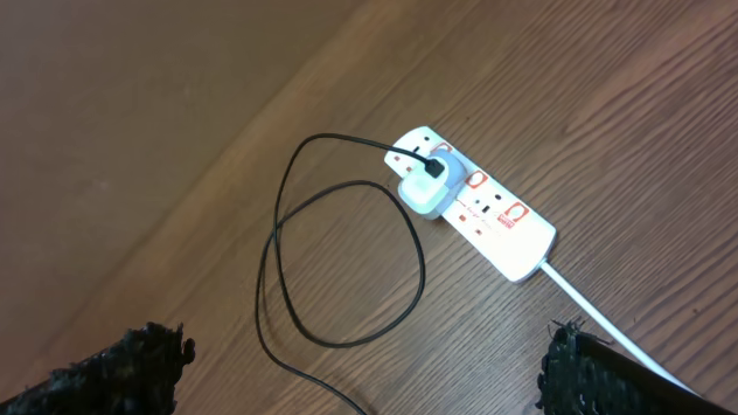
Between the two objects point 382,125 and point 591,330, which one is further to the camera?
point 382,125

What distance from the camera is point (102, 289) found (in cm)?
67.1

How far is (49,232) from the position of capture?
559 mm

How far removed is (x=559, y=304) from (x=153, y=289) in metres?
0.589

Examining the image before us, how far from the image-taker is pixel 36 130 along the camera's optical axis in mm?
459

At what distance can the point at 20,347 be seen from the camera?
26.39 inches

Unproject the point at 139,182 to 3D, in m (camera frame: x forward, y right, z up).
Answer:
(0.587, -0.359, 0.039)

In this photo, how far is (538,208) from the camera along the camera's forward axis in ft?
1.268

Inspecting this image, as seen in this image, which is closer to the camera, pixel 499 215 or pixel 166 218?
pixel 499 215

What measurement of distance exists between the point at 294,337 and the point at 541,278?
0.961ft

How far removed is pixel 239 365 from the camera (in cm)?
49.2

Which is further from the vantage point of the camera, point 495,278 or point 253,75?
point 253,75

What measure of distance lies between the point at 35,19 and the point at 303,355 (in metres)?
0.466

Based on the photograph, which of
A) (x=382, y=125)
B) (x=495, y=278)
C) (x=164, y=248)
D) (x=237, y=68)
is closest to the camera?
(x=495, y=278)

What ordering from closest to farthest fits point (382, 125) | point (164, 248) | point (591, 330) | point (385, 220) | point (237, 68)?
point (591, 330)
point (385, 220)
point (382, 125)
point (237, 68)
point (164, 248)

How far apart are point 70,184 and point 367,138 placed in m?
0.425

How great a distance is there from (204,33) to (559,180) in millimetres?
470

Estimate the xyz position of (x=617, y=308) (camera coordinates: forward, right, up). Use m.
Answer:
(0.334, 0.220, -0.089)

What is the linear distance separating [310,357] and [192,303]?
227mm

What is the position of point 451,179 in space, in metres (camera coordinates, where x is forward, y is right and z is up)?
(0.378, 0.082, 0.028)

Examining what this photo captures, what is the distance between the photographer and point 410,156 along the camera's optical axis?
404 mm

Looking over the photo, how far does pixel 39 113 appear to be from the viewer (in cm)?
44.9

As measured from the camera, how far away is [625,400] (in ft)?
0.224
